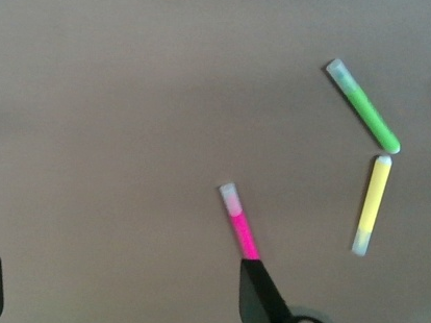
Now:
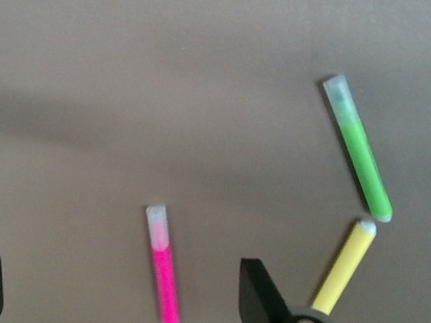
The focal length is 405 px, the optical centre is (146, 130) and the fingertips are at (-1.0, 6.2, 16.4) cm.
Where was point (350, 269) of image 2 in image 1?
[379, 194]
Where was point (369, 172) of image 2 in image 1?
[376, 122]
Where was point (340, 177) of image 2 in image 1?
[355, 129]
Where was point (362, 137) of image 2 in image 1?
[364, 98]
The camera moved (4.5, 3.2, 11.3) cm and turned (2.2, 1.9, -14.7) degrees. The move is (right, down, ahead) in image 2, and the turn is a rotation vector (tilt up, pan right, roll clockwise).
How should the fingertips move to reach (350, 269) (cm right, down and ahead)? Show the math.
Match in image 1: (379, 194)
Lens distortion: small, but the point shifts too little to triangulate reliably
Depth by eye ≈ 34.2 cm
Right of the camera ≈ 17.4 cm
Down from the camera ≈ 11.9 cm
From the fingertips = (right, down, depth) - fingertips = (17.4, 11.9, 34.2) - (-1.0, 6.2, 16.4) = (18.4, 5.7, 17.8) cm
Would the fingertips close on that exact spot? no
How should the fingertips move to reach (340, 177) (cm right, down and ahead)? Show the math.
Match in image 1: (355, 129)
Lens distortion: small
Corrected for the turn = (355, 129) rotated by (-2.2, -1.9, 14.7) degrees = (331, 195)
Disparity in y = 195 - 177 = 18 px
Pixels from centre = 195 - 130 = 65 px
Depth = (focal length · move down - pixels from centre · move ahead) / disparity = (405 · 3.2 - 65 · 11.3) / 18 = (1296 - 734.5) / 18 = 561.5 / 18 = 31.2 cm
Right of the camera ≈ 15.1 cm
Down from the camera ≈ 3.7 cm
From the fingertips = (right, down, depth) - fingertips = (15.1, 3.7, 31.2) - (-1.0, 6.2, 16.4) = (16.1, -2.5, 14.8) cm
Would the fingertips close on that exact spot? no
